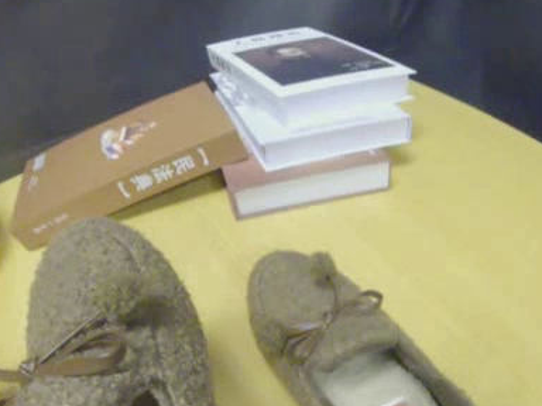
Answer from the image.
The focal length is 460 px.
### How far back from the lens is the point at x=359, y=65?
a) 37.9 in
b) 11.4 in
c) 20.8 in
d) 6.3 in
c

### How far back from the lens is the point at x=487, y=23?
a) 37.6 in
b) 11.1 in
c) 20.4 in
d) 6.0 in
a

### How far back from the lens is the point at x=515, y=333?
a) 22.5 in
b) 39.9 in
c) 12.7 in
c

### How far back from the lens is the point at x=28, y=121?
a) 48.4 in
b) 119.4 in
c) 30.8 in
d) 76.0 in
c

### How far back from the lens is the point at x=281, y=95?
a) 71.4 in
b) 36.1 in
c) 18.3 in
c

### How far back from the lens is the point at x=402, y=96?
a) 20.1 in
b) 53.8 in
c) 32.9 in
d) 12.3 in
a

